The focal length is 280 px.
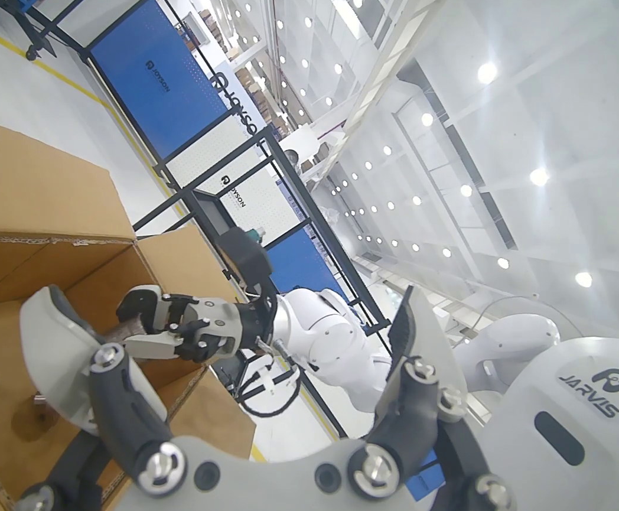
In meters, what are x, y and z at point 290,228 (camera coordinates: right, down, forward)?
(-0.207, -0.281, 3.050)

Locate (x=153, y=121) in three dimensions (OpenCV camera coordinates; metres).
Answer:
(-1.626, -1.416, 2.838)

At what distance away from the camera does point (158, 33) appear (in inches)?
107.68

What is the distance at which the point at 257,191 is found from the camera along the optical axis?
3.00 metres

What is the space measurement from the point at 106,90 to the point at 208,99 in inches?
45.33

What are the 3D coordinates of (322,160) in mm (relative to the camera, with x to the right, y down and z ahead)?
(265, -1957, 6104)

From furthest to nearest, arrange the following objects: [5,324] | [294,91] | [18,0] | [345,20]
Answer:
[294,91]
[345,20]
[18,0]
[5,324]

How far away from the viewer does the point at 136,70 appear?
9.045ft

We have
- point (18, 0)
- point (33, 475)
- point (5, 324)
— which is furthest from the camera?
point (18, 0)

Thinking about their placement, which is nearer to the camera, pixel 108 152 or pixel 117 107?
pixel 108 152

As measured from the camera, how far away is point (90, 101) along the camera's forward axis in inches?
91.05

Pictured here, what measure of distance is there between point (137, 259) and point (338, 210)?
6.17 meters

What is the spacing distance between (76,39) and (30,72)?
1359 millimetres

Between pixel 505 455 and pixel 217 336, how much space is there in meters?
0.36

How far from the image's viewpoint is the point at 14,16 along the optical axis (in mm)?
1689

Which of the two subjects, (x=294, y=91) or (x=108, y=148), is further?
(x=294, y=91)

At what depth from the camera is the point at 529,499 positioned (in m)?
0.28

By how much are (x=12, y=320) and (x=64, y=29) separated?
3.63 metres

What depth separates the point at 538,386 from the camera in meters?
0.34

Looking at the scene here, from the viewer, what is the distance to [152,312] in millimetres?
289

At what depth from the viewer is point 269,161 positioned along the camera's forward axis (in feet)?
4.16

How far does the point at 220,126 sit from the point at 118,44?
1.36 metres

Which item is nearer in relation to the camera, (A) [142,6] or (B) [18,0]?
(B) [18,0]
